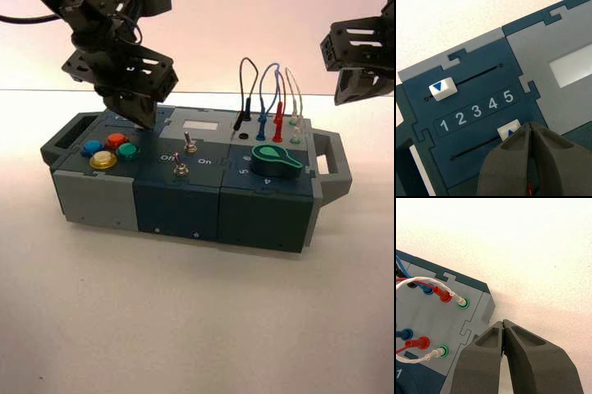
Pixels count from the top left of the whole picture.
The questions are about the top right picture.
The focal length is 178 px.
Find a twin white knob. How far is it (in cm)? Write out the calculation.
Location: (443, 88)
Endpoints: (432, 94), (454, 84)
Size in the image = √((454 - 432)² + (94 - 84)²) = 24 px
Real size ≈ 1.9 cm
Distance = focal length · real size / size in the image = 178 · 1.9 / 24 = 14.1 cm
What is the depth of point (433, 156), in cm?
14.7
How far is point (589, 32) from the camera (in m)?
0.158
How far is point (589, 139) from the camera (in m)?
0.152
